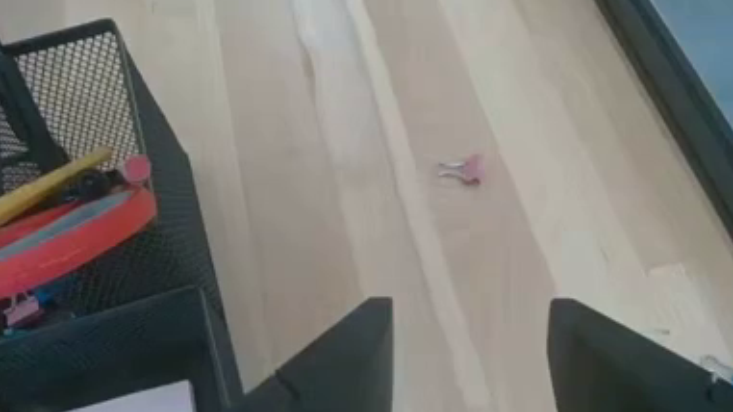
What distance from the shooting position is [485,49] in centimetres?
38.4

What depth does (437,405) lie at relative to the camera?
0.275m

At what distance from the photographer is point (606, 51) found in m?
0.379

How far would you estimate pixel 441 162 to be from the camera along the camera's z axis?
34.3 cm

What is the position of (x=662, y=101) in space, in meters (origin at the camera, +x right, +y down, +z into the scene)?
(0.172, -0.061, 0.352)

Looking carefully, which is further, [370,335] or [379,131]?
[379,131]

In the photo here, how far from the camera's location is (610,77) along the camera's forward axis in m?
0.368

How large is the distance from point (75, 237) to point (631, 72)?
324mm

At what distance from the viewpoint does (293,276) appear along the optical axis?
1.022ft

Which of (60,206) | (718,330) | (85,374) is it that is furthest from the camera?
(718,330)

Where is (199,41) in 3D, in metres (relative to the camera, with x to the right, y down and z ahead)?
(-0.103, -0.101, 0.397)

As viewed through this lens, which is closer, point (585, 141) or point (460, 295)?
point (460, 295)

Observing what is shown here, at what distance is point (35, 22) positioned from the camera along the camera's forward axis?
411 mm

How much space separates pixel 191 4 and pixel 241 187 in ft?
0.484

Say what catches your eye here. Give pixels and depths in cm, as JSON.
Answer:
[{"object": "pencil", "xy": [6, 206], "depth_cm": 18.9}]

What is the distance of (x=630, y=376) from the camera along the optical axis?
2.87 inches

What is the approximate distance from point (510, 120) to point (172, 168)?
7.30 inches

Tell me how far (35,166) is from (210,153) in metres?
0.115
